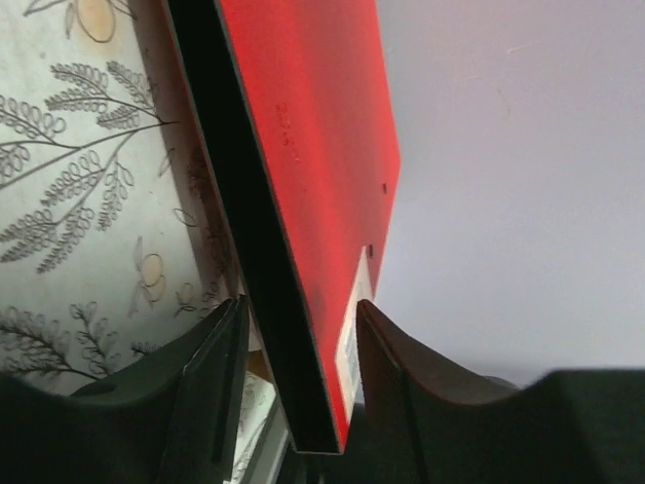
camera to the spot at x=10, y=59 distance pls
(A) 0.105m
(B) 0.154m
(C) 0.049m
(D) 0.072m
(D) 0.072m
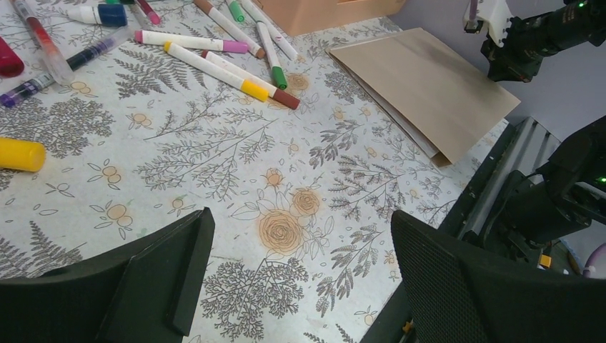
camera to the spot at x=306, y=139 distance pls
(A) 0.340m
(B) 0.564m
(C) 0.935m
(A) 0.340m
